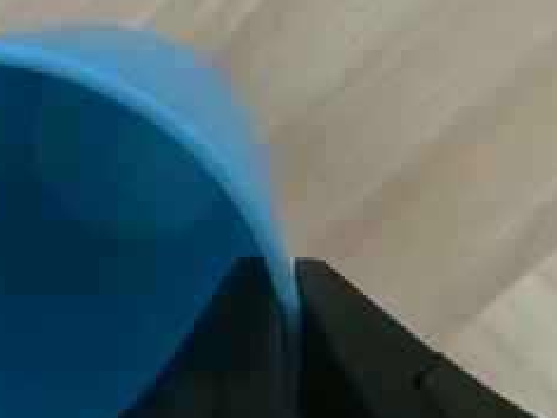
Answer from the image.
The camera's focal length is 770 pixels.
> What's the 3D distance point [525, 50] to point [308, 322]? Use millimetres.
155 mm
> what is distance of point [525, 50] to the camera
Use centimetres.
21.7 cm
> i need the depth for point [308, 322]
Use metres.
0.088 m
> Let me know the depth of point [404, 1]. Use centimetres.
21.6 cm
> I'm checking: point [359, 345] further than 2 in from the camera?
yes
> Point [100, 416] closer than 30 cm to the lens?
yes
